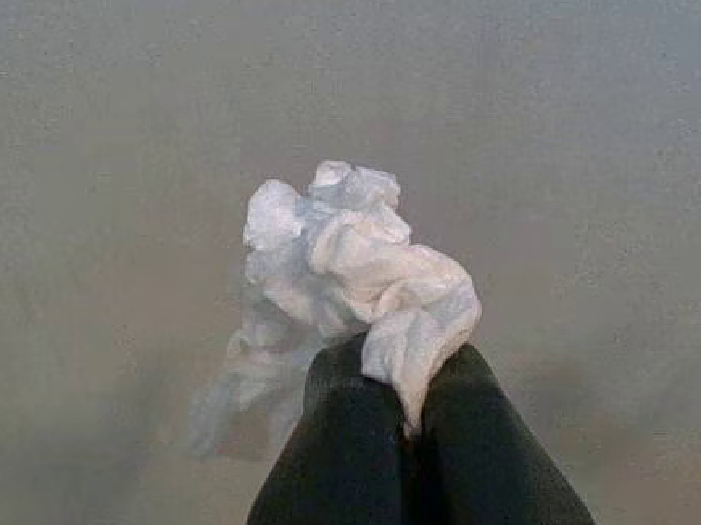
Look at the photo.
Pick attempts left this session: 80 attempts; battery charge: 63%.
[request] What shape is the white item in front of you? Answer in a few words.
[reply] An irregular, crumpled bunch
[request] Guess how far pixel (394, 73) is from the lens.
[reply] Its depth is about 10.8 in.
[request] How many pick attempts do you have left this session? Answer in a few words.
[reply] 80 attempts
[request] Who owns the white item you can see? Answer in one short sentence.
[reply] I can't tell who owns it from the photo.
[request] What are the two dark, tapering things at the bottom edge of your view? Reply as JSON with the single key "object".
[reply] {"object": "gripper fingers"}
